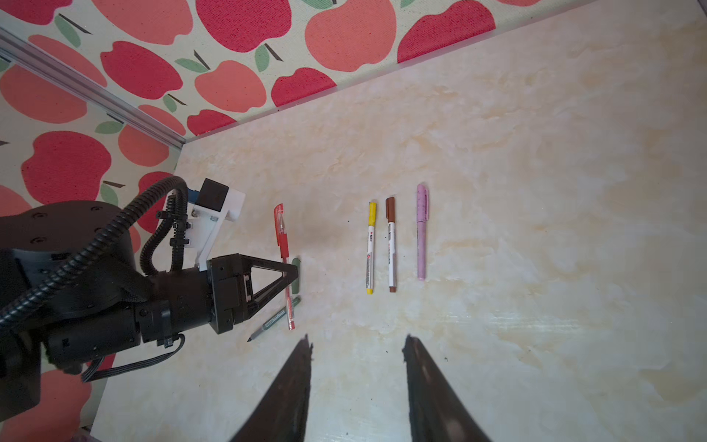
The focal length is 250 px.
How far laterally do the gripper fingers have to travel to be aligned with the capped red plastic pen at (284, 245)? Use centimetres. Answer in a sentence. The left/right displacement of the capped red plastic pen at (284, 245) relative to the tool tip is 9.2 cm to the left.
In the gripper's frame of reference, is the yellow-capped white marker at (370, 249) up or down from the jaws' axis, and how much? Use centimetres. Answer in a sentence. For the arm to point straight at the yellow-capped white marker at (370, 249), its up/down shift in the end effector's frame is 14.3 cm down.
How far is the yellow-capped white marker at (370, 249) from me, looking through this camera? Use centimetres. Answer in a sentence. From the lens, the yellow-capped white marker at (370, 249) is about 39.6 cm away.
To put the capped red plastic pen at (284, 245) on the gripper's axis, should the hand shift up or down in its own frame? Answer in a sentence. For pointing at the capped red plastic pen at (284, 245), the required vertical shift in the gripper's own frame is down.
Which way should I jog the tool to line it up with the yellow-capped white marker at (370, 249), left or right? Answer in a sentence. With respect to the fingers, the yellow-capped white marker at (370, 249) is located on the right.
